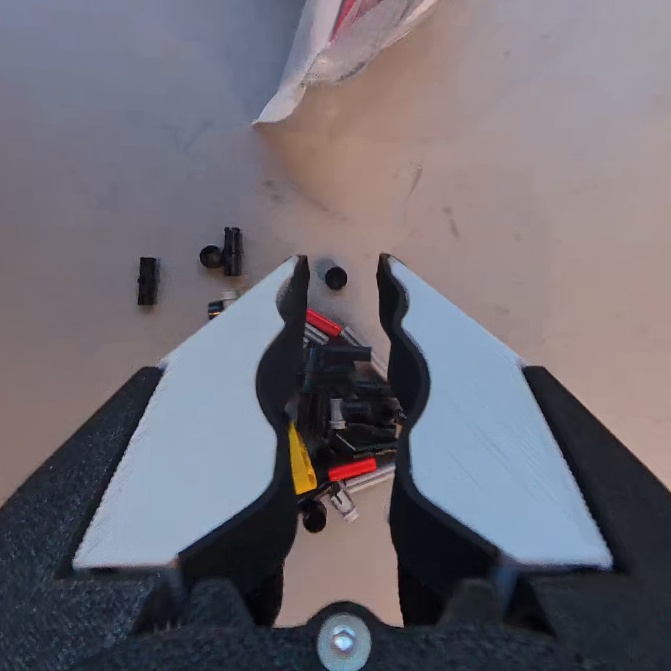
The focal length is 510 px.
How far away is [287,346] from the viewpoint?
102mm

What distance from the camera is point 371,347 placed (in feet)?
0.547

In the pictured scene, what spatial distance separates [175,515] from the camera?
70 mm

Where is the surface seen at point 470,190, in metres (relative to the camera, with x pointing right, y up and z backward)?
(0.047, 0.051, -0.172)

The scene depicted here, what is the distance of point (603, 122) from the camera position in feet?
0.565

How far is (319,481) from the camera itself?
0.171 m

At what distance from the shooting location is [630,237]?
0.172 m

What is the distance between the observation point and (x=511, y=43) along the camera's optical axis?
17.2 centimetres

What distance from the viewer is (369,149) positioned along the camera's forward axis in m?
0.173

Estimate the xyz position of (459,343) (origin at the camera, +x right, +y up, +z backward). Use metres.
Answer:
(0.025, -0.001, -0.100)

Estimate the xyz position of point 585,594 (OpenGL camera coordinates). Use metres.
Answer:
(0.030, -0.030, -0.060)

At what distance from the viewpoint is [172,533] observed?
0.068 meters
